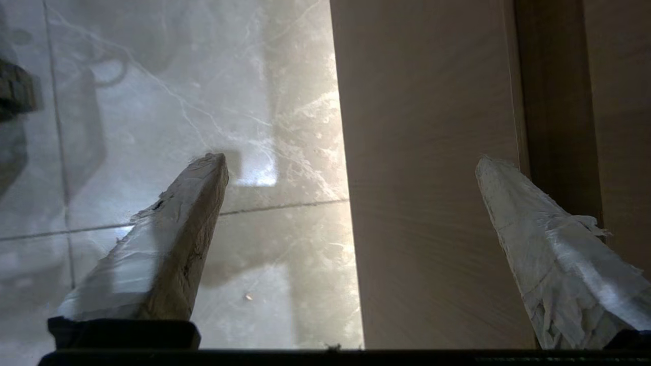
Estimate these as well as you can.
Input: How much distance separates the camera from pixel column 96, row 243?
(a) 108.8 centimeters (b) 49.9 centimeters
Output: (b) 49.9 centimeters
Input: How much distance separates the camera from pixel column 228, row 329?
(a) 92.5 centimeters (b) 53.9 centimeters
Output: (b) 53.9 centimeters
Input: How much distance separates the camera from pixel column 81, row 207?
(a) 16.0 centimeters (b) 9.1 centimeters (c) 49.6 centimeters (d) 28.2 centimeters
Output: (c) 49.6 centimeters
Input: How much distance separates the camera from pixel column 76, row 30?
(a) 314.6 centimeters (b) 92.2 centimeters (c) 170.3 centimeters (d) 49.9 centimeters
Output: (d) 49.9 centimeters
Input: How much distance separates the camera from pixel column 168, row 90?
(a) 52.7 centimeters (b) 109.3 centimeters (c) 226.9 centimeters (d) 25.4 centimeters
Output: (a) 52.7 centimeters
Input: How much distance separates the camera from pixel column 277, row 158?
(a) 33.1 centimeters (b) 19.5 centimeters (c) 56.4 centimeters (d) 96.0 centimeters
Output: (c) 56.4 centimeters
